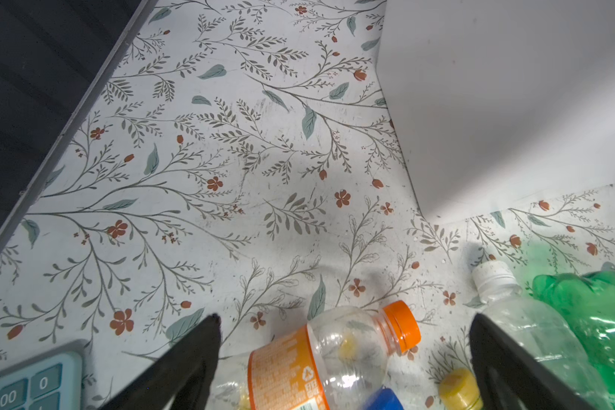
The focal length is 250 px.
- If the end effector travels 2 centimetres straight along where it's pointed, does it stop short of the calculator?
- Yes
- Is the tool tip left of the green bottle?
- Yes
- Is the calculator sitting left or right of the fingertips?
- Left
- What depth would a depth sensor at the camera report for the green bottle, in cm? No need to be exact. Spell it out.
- Nineteen centimetres
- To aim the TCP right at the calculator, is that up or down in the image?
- Down
